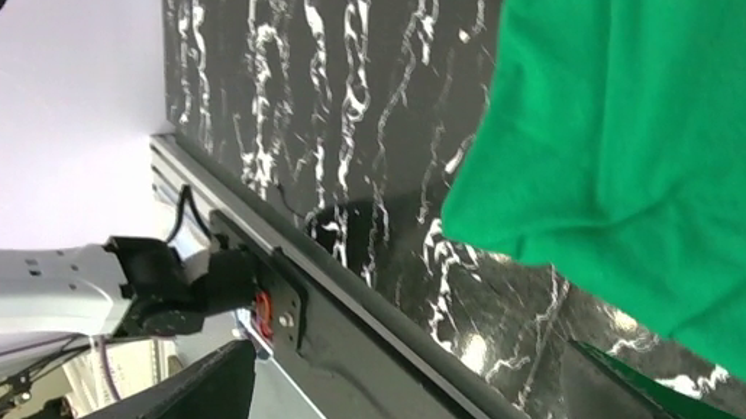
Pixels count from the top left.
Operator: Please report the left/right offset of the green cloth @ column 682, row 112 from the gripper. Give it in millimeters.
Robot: Just about 108mm to the right.
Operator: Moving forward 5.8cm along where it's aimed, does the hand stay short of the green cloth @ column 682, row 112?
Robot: yes
